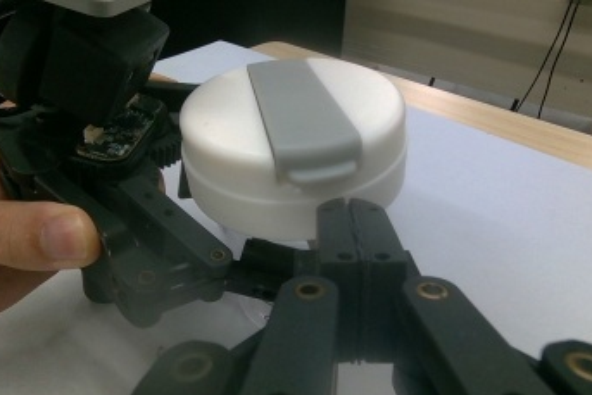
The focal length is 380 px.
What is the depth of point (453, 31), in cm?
131.7
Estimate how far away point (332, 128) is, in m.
0.093
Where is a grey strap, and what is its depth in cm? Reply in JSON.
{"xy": [301, 121], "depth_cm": 9.6}
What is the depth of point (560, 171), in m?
0.285
